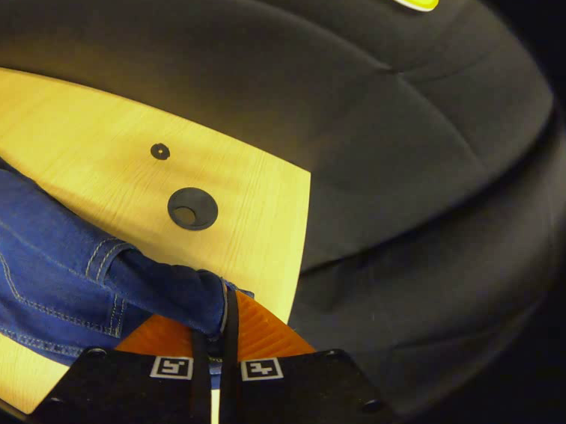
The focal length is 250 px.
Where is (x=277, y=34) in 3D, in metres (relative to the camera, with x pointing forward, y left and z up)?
(0.177, -0.011, 0.195)

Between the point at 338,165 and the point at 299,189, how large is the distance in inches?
3.08

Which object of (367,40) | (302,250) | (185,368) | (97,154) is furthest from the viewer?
(302,250)

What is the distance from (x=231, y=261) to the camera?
272 millimetres

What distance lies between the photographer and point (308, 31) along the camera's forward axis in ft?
0.56

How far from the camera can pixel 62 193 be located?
189mm

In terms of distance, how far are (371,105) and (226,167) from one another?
22.7cm

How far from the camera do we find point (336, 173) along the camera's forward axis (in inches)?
15.50

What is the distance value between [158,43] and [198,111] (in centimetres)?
13.1

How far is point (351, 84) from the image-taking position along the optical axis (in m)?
0.23

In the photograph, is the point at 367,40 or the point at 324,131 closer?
the point at 367,40

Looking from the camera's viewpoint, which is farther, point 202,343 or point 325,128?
point 325,128

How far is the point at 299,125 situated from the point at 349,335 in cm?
48.6

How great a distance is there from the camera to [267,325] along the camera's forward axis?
102 mm

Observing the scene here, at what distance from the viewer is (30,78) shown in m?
0.19

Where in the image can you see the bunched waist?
(175, 294)

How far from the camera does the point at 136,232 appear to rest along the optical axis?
226mm

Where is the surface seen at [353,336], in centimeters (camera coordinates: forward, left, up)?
(45.4, -17.7, -30.8)
